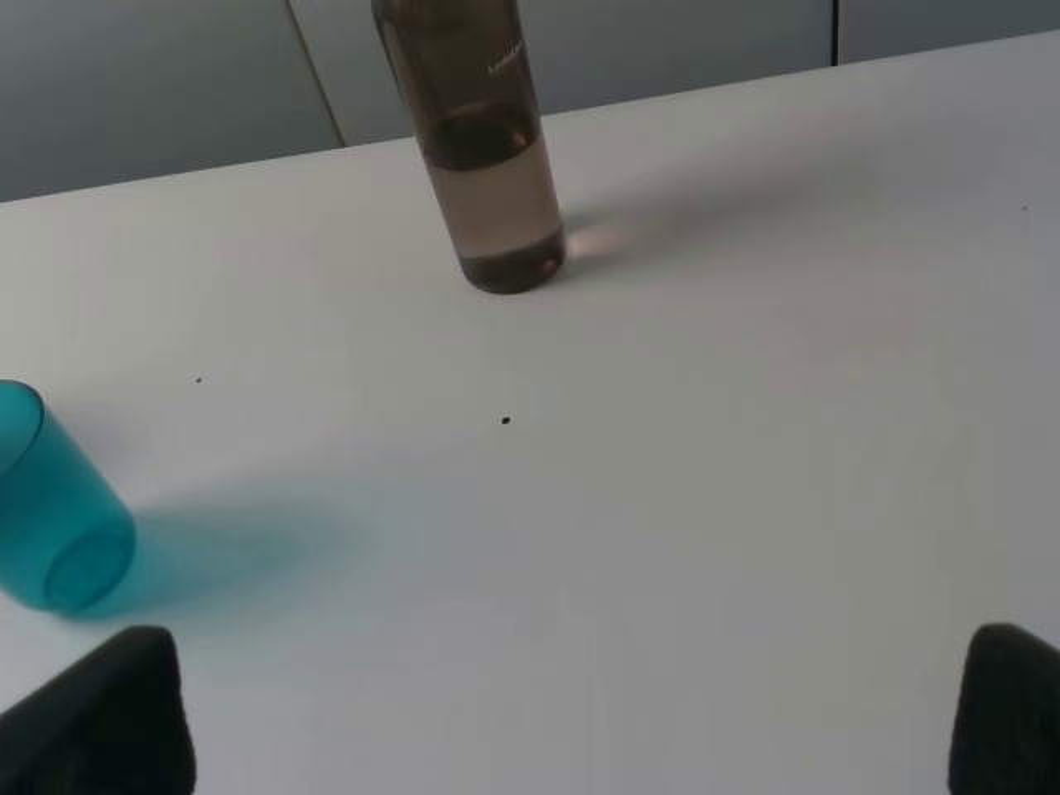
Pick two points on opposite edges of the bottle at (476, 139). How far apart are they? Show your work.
Physical span ≈ 6.3 cm
Edge pixels: (421, 151), (541, 126)
Span in pixels = sqrt((541 - 421)^2 + (151 - 126)^2) = 123 px
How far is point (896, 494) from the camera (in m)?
0.444
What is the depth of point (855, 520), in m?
0.439
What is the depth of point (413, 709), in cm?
41.7
